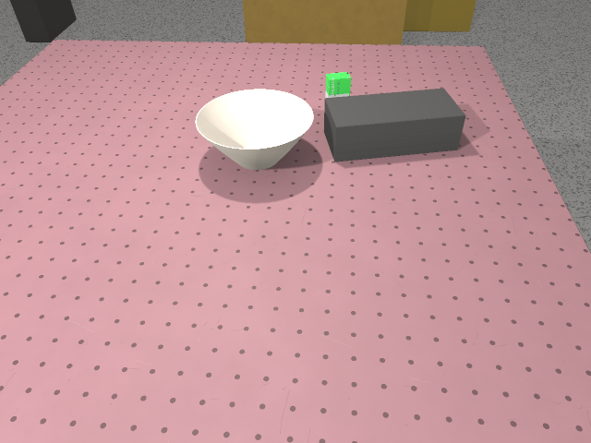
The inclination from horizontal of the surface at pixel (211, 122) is 55°.
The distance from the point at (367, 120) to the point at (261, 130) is 14.5 cm.
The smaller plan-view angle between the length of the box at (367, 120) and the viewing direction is 83°.
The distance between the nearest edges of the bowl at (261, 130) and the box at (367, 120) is 2.6 cm.
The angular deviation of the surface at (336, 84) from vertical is 0°.
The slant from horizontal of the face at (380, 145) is 90°.
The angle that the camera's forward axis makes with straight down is 48°.
